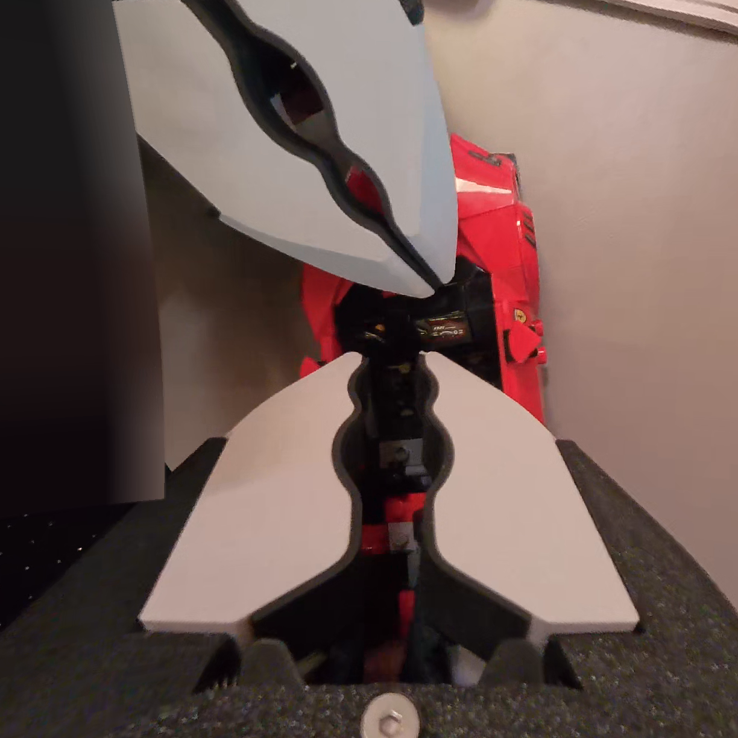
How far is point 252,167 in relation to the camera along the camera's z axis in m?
0.112

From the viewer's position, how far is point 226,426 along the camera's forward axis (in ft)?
0.628

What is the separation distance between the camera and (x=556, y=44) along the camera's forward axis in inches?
6.13

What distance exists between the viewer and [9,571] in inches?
6.64

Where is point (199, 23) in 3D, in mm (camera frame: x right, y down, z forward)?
(-32, -67, 100)

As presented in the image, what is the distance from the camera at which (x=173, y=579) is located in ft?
0.226

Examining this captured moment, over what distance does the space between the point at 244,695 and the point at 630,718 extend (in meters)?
0.041

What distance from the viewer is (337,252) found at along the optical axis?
120mm

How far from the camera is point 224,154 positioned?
0.364ft

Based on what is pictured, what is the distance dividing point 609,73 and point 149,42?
127 mm

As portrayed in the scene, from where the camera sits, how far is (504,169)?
13.0 cm

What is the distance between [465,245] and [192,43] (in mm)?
75

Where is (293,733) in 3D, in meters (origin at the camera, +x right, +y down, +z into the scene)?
(-0.007, 0.037, 0.048)

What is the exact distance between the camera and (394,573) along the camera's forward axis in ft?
0.432

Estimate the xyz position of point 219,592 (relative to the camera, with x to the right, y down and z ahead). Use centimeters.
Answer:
(-2.0, 3.1, 6.7)
